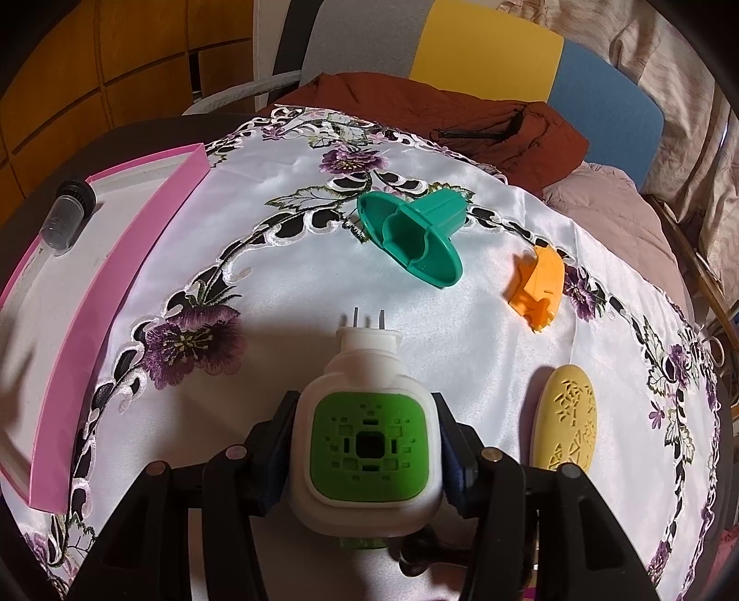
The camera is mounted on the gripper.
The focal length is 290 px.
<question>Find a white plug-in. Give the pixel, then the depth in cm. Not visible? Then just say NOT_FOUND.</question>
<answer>(365, 435), 8.0 cm</answer>
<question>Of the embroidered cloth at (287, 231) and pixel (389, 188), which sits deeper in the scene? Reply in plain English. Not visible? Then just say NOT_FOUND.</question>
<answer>My answer is pixel (389, 188).</answer>
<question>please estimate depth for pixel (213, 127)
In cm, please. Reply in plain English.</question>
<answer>Around 28.8 cm.</answer>
